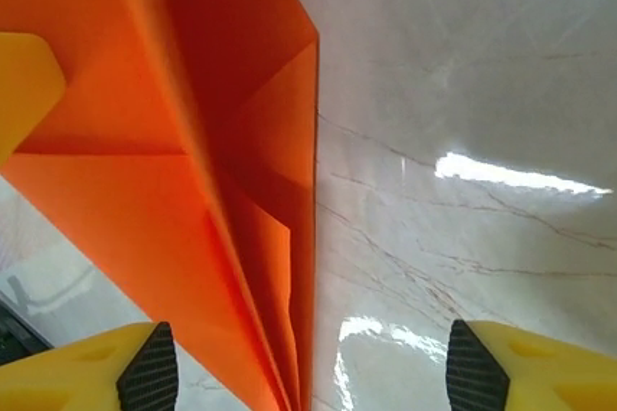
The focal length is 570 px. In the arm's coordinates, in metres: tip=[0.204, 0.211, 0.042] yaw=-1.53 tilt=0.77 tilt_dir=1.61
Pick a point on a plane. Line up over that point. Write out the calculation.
Plane: pixel (157, 62)
Going straight down, the gripper lands at: (422, 257)
Gap right in the image ≈ -0.062 m
Gap up in the image ≈ 0.032 m
Image right, in the arm's axes = (cos(yaw), sin(yaw)) = (cos(-1.53), sin(-1.53)) = (0.041, -0.999)
Image up, in the arm's axes = (-sin(yaw), cos(yaw)) = (0.999, 0.041)
Move = gap right × image right + gap up × image up = -0.062 × (0.041, -0.999) + 0.032 × (0.999, 0.041) = (0.029, 0.063) m
Target = tip + move = (0.204, 0.211) + (0.029, 0.063) = (0.233, 0.274) m
Length of the move = √(0.029² + 0.063²) = 0.069 m
Lined up already (within 0.02 m)? 0.069 ≥ 0.02, so no
